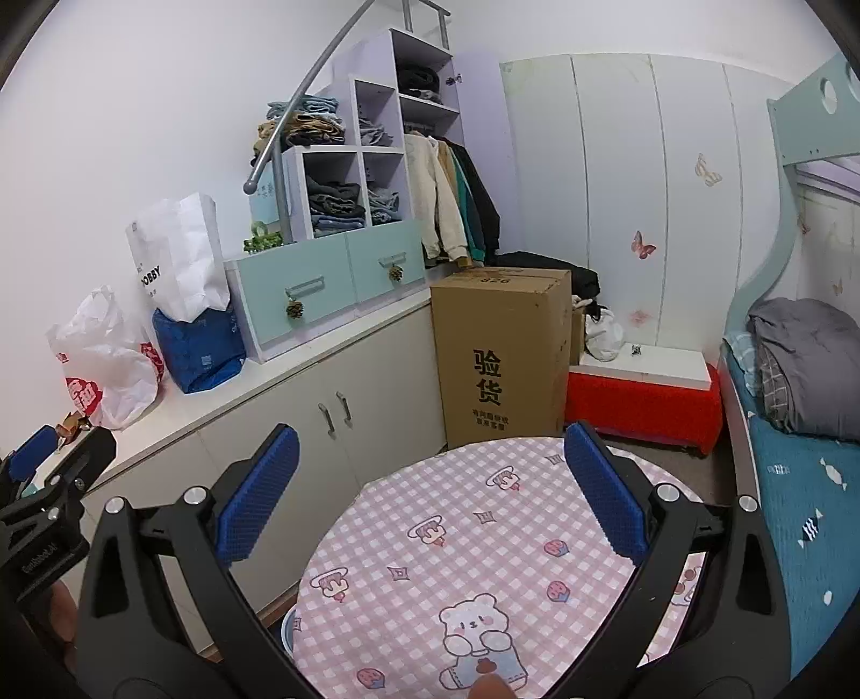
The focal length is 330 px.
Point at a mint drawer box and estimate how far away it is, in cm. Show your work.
Location: (377, 248)
Edge pixels: (381, 225), (393, 289)
Span in pixels = √((393 − 381)² + (289 − 225)²) = 65 px
Actual span ≈ 23.5 cm
Distance from the camera = focal length × actual span / span in pixels = 330 × 23.5 / 65 = 119.3 cm
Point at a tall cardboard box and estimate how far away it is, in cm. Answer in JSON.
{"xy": [500, 321], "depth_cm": 106.3}
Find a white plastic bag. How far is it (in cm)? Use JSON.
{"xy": [174, 243], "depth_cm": 61.5}
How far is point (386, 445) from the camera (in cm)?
112.4
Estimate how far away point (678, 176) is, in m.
1.05
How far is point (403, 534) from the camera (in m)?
0.39
